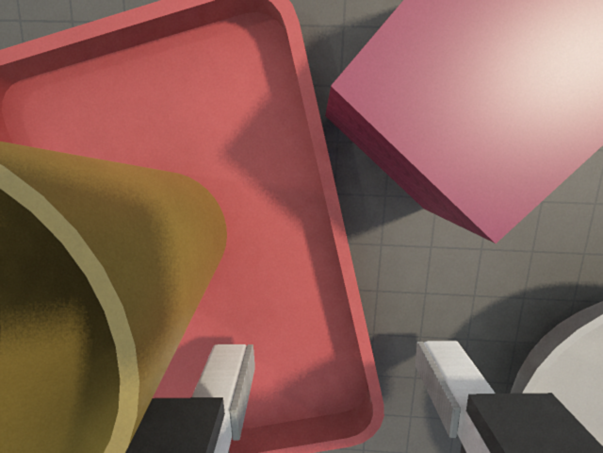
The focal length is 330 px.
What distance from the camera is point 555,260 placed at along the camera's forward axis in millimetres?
135

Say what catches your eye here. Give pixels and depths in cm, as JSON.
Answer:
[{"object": "cup", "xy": [57, 311], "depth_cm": 10.3}, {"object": "tray", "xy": [264, 180], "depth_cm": 13.1}, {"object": "block", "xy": [478, 104], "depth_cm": 7.3}]

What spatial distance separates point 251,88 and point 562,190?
0.422 ft

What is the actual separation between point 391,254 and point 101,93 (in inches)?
5.23

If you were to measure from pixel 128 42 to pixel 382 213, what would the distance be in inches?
4.55

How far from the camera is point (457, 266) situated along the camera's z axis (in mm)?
138

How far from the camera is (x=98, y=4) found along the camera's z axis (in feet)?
0.404

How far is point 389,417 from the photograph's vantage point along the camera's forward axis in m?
0.154

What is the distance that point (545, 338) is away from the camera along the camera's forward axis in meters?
0.122

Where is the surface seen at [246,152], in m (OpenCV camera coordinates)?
(-0.022, -0.029, 0.129)

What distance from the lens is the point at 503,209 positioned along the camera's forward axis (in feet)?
0.256

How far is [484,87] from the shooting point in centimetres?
7.3

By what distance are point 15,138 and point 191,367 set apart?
4.78 inches

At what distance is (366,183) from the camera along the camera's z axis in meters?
0.132

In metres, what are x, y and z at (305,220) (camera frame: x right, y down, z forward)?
(0.002, -0.003, 0.133)
